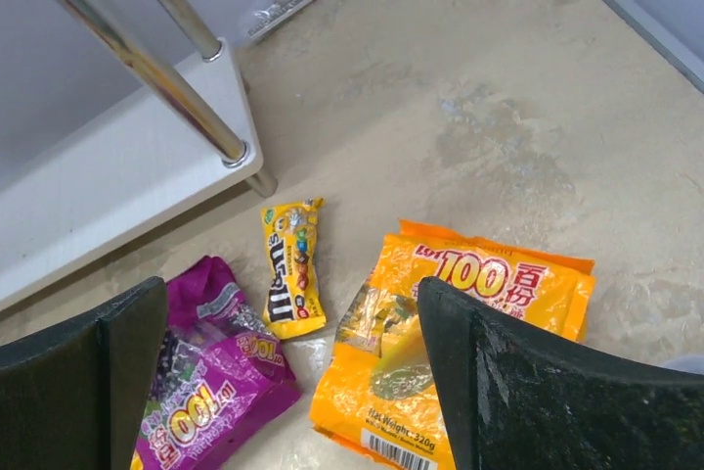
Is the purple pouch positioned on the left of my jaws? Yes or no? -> Yes
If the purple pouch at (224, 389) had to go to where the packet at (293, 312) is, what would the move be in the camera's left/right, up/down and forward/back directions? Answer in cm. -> 5.1 cm right, then 4.9 cm up, then 4.7 cm forward
